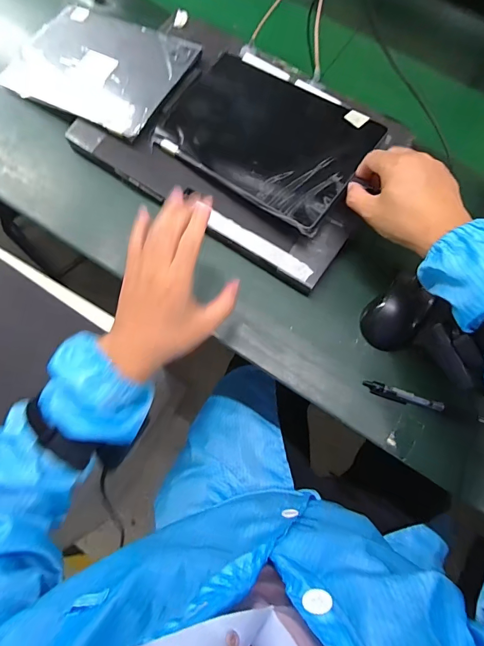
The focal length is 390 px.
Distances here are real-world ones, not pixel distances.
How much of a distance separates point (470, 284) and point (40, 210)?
0.511 m

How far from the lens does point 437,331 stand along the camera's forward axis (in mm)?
376

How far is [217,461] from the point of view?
0.580 meters

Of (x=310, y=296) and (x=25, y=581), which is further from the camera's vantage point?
(x=310, y=296)

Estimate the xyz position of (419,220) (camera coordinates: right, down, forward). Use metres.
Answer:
(0.166, -0.096, 0.364)

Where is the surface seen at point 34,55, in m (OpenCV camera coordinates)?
(-0.302, -0.387, 0.564)

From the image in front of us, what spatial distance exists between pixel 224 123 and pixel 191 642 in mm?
516

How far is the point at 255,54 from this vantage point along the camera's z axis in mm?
543

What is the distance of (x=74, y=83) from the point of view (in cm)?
53.3

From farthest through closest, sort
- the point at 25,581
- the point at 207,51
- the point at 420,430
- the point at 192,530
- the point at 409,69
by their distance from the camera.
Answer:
the point at 409,69
the point at 207,51
the point at 420,430
the point at 192,530
the point at 25,581

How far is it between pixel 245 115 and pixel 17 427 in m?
0.438

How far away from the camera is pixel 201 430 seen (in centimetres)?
64.6

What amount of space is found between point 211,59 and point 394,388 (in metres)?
0.495

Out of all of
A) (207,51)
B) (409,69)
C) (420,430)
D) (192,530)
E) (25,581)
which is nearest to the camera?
(25,581)

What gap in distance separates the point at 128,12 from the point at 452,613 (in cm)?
81.2

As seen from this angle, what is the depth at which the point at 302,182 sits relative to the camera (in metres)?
0.457

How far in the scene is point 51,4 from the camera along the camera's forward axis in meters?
0.604

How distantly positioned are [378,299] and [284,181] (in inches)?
7.07

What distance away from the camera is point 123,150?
0.504 meters

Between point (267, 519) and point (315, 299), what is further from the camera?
point (315, 299)

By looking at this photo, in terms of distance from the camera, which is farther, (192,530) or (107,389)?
(192,530)

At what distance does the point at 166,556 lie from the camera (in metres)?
0.341

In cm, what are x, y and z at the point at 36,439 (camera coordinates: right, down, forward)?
(-18.6, 10.5, 35.1)
